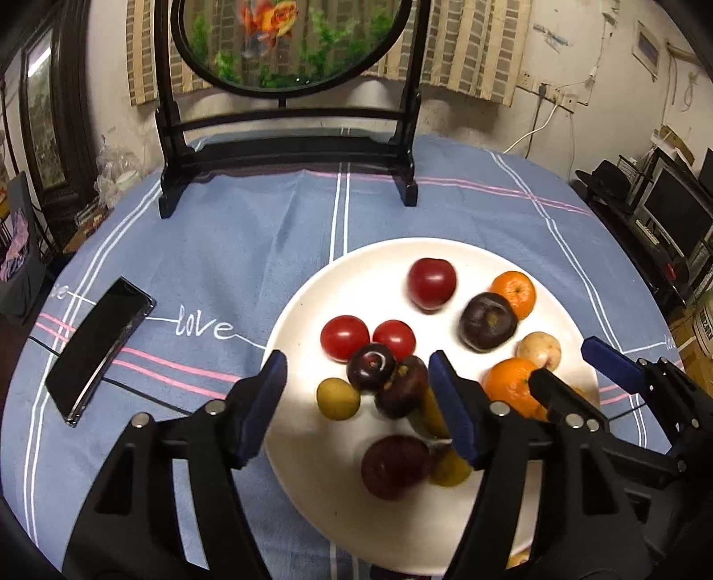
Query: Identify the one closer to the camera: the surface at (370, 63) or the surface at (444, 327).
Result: surface at (444, 327)
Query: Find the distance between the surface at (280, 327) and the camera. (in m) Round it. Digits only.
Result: 0.17
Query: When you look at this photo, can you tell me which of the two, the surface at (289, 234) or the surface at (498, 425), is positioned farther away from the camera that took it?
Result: surface at (289, 234)
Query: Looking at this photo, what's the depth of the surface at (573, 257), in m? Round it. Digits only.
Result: 0.29
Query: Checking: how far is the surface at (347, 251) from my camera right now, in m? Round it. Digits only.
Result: 0.27
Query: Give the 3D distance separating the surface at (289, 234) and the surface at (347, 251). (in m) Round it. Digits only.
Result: 0.06
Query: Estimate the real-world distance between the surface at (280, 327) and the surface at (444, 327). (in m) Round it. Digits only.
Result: 0.13
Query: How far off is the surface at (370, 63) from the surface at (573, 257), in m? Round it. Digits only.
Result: 0.37
